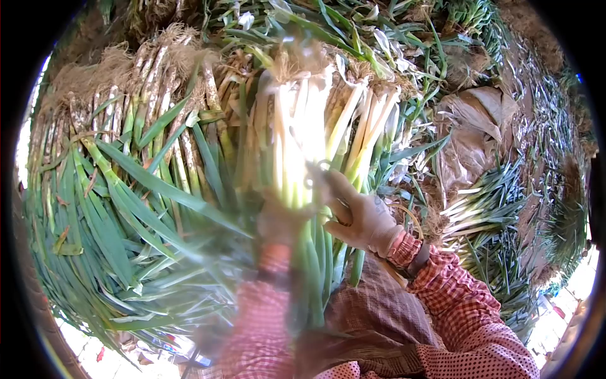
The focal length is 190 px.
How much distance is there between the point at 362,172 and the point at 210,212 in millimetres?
384

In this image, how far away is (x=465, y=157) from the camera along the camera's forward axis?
0.790 m

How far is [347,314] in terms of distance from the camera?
0.422 meters

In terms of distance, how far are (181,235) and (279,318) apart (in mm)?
377

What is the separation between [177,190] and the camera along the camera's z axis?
1.157ft

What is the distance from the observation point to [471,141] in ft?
2.502

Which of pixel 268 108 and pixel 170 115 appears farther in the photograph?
pixel 268 108

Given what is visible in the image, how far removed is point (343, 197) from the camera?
30.8cm

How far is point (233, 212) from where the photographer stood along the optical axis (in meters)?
0.491

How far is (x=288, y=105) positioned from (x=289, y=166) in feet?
0.456

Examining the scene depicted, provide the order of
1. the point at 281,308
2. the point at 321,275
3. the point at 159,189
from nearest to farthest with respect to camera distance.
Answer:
1. the point at 281,308
2. the point at 159,189
3. the point at 321,275

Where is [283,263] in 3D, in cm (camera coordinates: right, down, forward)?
(-4.6, 10.8, 32.3)

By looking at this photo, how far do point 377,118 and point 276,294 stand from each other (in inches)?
18.99

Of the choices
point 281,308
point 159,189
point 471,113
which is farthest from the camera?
point 471,113

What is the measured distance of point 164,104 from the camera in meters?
0.338

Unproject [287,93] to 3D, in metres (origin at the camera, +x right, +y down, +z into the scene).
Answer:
(-0.049, -0.240, 0.384)

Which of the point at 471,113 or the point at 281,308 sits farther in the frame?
the point at 471,113

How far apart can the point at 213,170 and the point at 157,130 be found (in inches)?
7.48

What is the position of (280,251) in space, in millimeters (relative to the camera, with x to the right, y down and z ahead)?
(-52, 87, 332)

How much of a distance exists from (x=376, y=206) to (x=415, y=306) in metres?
0.299

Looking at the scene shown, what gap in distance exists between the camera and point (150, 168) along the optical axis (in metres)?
0.337

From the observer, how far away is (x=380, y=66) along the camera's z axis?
47.9 centimetres
